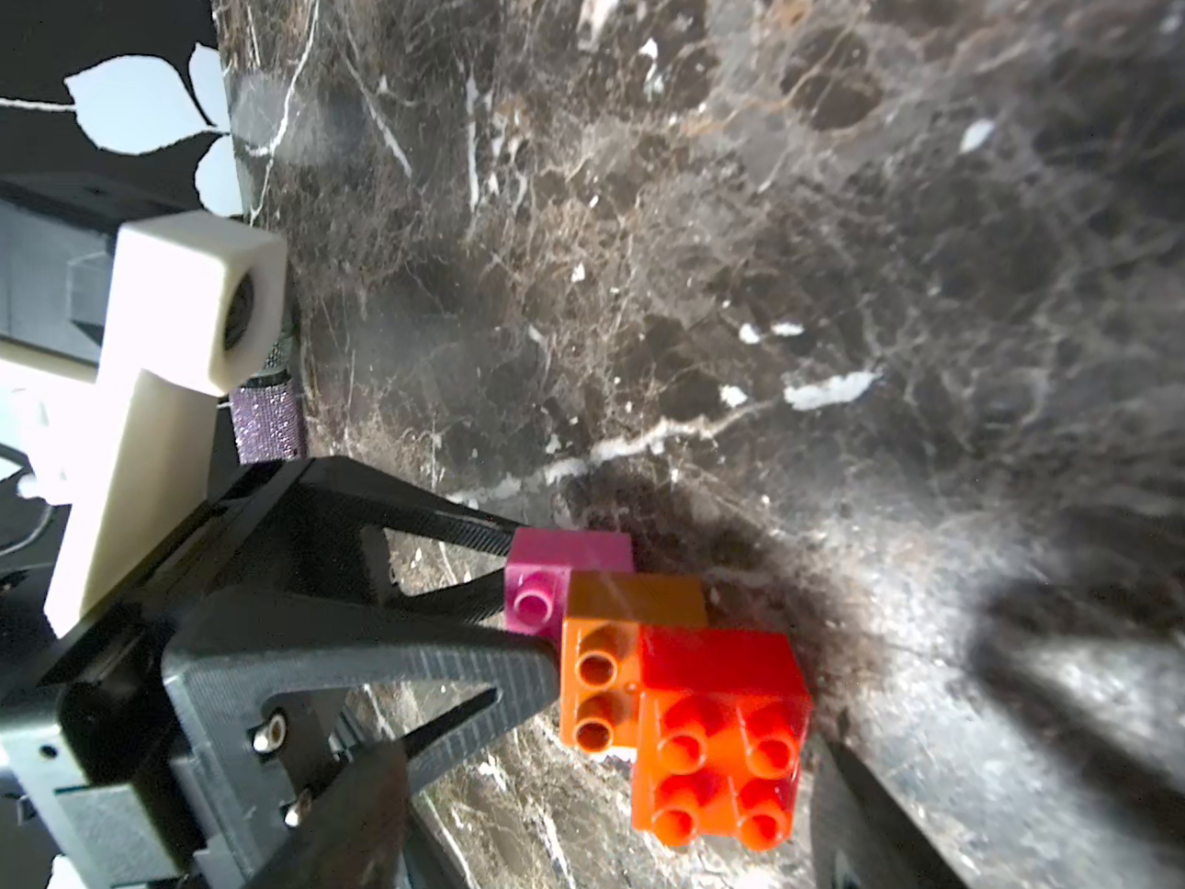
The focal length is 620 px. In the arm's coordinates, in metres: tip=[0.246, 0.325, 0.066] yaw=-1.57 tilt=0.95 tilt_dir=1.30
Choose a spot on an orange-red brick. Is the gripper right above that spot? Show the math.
Orange-red brick: pixel (718, 729)
Spot straight below the gripper: (746, 677)
Gap right in the image ≈ -0.001 m
Gap up in the image ≈ -0.009 m
Image right, in the arm's axes = (cos(yaw), sin(yaw)) = (cos(-1.57), sin(-1.57)) = (0.001, -1.000)
Image up, in the arm's axes = (-sin(yaw), cos(yaw)) = (1.000, 0.001)
Move = gap right × image right + gap up × image up = -0.001 × (0.001, -1.000) + (-0.009) × (1.000, 0.001) = (-0.009, 0.001) m
New position = tip + move = (0.246, 0.325) + (-0.009, 0.001) = (0.237, 0.326) m
Length of the move = √((-0.009)² + 0.001²) = 0.009 m
Lined up (within 0.02 m)? 0.009 < 0.02, so yes
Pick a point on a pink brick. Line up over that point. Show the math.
Pink brick: pixel (569, 556)
Spot straight below the gripper: (746, 677)
Gap right in the image ≈ -0.054 m
Gap up in the image ≈ 0.002 m
Image right, in the arm's axes = (cos(yaw), sin(yaw)) = (cos(-1.57), sin(-1.57)) = (0.001, -1.000)
Image up, in the arm's axes = (-sin(yaw), cos(yaw)) = (1.000, 0.001)
Move = gap right × image right + gap up × image up = -0.054 × (0.001, -1.000) + 0.002 × (1.000, 0.001) = (0.002, 0.054) m
New position = tip + move = (0.246, 0.325) + (0.002, 0.054) = (0.248, 0.379) m
Length of the move = √(0.002² + 0.054²) = 0.054 m
Lined up before the move (within 0.02 m)? 0.054 ≥ 0.02, so no
